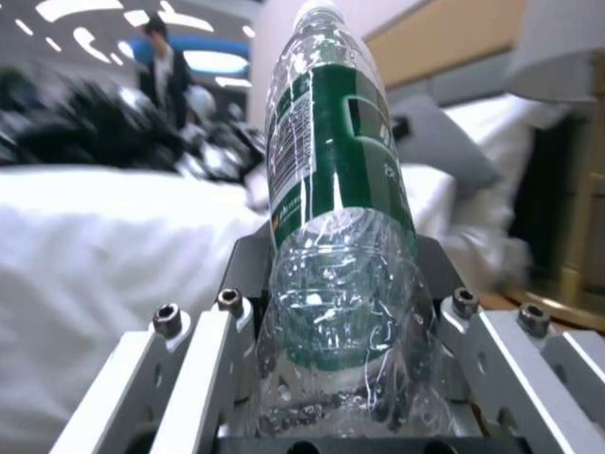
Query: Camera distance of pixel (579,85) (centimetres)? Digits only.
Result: 63.4
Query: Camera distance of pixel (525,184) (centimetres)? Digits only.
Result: 78.6
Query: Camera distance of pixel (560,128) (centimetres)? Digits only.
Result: 73.4
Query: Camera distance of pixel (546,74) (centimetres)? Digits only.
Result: 64.1
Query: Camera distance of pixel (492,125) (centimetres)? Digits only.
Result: 75.8
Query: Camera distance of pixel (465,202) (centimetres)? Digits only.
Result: 69.2
